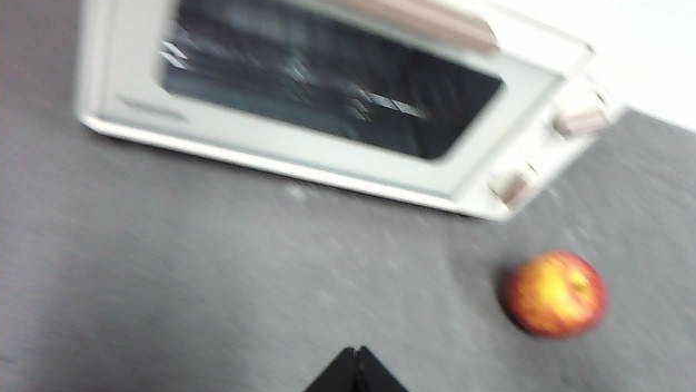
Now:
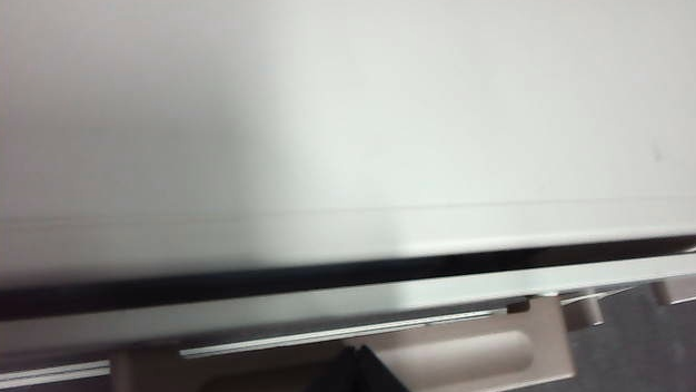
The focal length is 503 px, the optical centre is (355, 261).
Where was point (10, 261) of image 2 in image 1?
out of view
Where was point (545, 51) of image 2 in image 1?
out of view
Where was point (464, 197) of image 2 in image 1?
out of view
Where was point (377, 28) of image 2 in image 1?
out of view
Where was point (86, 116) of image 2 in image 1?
out of view
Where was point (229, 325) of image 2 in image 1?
out of view
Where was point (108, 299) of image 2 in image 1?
out of view
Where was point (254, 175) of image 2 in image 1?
out of view
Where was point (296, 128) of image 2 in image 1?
out of view
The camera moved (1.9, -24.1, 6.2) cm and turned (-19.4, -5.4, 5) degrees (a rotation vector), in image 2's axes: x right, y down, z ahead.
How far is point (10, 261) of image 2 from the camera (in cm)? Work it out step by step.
In image 1: out of view, so can't triangulate
Depth ≈ 11.0 cm
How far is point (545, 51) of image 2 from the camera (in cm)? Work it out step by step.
In image 1: out of view, so can't triangulate
Depth ≈ 16.2 cm
